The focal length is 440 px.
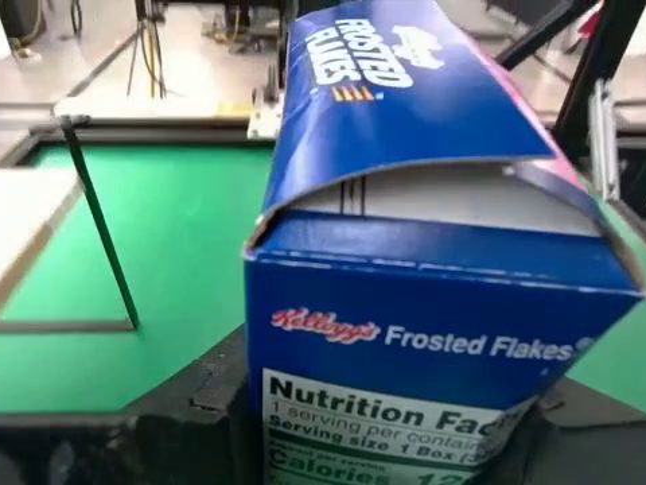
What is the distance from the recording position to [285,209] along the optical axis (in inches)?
1.91

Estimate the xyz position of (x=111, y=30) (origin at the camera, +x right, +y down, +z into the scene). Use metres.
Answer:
(-1.911, -1.909, 3.860)

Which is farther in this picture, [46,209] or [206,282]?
[206,282]

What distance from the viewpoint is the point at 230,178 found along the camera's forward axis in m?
0.54

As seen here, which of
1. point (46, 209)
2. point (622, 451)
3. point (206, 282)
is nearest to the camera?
point (622, 451)

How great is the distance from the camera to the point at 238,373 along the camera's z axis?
0.07 m

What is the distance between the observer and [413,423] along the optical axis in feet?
0.20

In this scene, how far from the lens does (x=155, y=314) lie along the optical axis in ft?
1.20

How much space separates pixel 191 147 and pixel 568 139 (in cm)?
51.2

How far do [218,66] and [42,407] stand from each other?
3224mm

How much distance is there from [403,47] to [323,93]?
20 millimetres

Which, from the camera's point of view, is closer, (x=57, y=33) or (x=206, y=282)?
(x=206, y=282)

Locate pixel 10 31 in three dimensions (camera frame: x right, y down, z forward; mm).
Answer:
(-2420, -1628, 3284)

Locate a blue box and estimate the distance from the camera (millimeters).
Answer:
(436,291), 44 millimeters

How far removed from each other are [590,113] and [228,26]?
3.68 meters

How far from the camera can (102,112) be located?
25.30 inches

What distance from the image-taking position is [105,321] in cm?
35.5

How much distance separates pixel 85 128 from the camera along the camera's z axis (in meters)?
0.60
